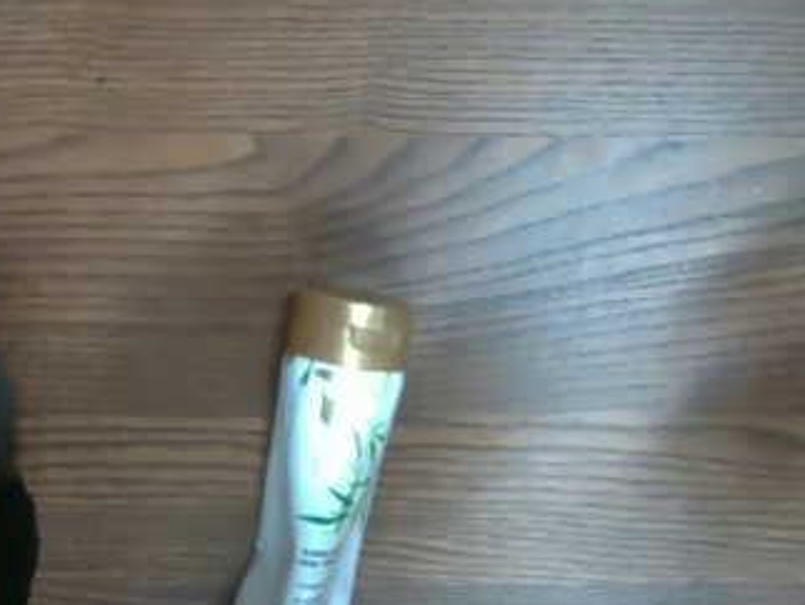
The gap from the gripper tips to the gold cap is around 210 mm.
